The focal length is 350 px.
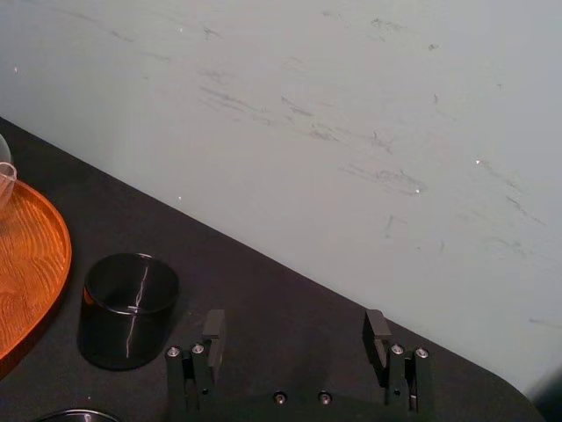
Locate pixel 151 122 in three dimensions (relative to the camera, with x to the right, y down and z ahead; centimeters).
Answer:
(-16.6, -11.8, 43.3)

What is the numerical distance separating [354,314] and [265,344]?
0.435 feet

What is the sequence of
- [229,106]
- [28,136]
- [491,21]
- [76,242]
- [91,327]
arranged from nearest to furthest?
[91,327] < [491,21] < [76,242] < [229,106] < [28,136]

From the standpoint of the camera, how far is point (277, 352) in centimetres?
31.3

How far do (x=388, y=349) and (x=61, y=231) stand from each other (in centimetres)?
31.4

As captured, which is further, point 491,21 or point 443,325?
point 443,325

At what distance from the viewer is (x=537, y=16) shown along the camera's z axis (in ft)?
0.920

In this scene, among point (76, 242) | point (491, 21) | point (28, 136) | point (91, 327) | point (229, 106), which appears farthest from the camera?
point (28, 136)

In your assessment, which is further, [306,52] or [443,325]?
[443,325]

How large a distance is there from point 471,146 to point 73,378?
38.0cm

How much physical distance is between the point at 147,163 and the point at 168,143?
1.79 inches

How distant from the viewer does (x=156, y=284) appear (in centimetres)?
28.3

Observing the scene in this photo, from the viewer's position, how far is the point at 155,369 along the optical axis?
0.844 ft

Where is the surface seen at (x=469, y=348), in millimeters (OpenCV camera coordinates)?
(220, 156, 406)

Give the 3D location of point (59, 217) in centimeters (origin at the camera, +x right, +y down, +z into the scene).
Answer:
(-22.2, 0.1, 34.0)

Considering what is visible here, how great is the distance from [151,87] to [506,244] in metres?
0.435

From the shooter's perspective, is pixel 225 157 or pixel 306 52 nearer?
pixel 306 52

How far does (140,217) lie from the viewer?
419 mm

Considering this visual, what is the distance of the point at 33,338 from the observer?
9.38 inches

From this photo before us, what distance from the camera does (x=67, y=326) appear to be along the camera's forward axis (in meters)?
0.262

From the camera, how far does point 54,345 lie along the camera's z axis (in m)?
0.246

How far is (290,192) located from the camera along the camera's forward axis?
1.334 feet

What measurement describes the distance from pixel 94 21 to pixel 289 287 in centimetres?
39.4
